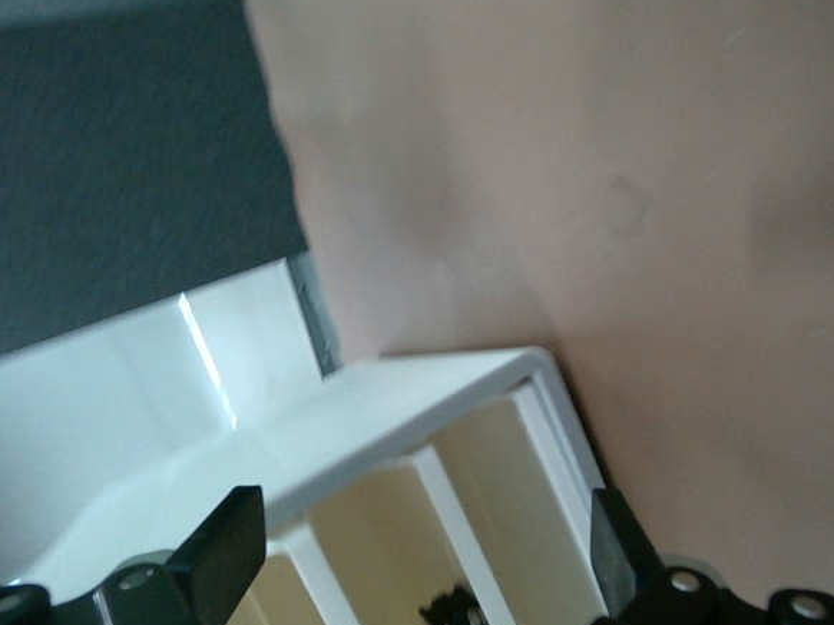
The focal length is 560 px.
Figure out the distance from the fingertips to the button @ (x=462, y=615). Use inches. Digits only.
7.3
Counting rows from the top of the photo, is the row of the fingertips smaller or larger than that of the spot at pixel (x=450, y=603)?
smaller
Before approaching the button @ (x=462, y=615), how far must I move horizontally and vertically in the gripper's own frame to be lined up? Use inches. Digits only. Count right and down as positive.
(0.4, 4.9)
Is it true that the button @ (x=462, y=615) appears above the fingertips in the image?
no
